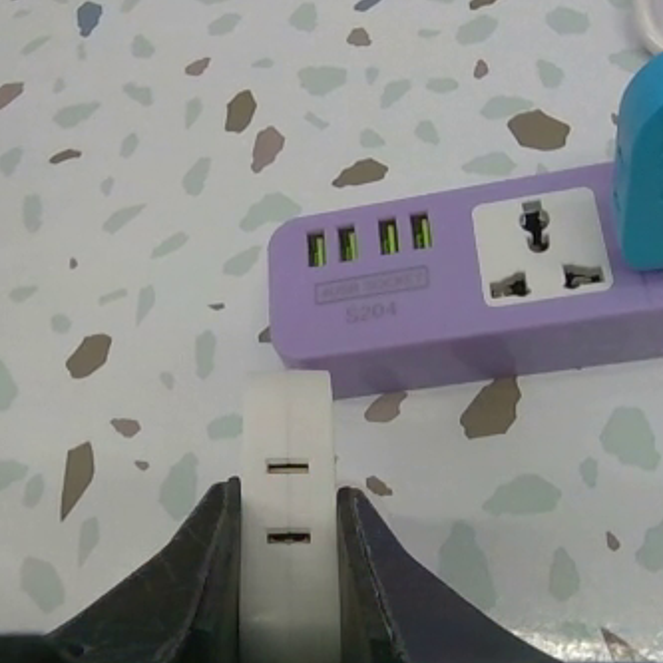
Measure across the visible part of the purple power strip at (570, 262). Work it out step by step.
Actual size ≈ 5.5 cm
Edge pixels: (558, 173), (584, 365)
Apparent size = √((584 - 558)² + (365 - 173)²) = 194 px
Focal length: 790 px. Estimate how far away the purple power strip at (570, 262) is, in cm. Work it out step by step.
Distance from the camera = focal length × actual size / apparent size = 790 × 5.5 / 194 = 22.4 cm
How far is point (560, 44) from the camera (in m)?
0.276
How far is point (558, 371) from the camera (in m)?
0.231
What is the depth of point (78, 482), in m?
0.258
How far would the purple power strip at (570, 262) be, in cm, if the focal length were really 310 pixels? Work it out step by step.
Distance from the camera = focal length × actual size / apparent size = 310 × 5.5 / 194 = 8.8 cm
